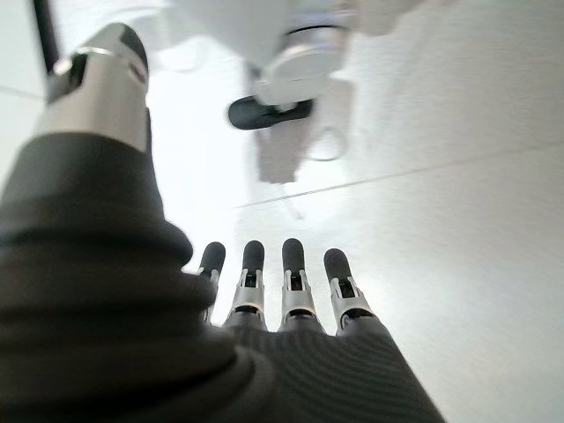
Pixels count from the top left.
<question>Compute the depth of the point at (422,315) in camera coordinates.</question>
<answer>62.3 centimetres</answer>
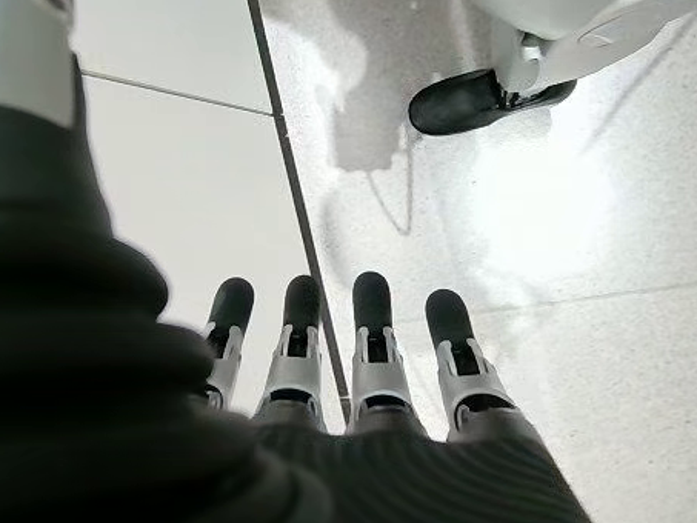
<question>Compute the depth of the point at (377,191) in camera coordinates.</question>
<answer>61.3 centimetres</answer>
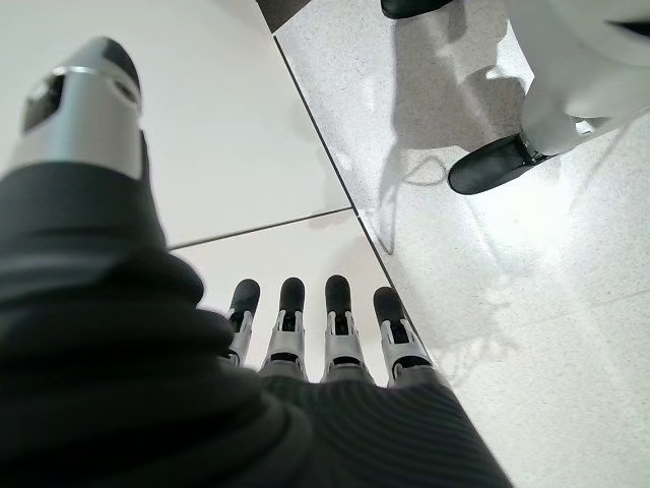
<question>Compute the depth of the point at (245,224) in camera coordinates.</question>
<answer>24.9 centimetres</answer>
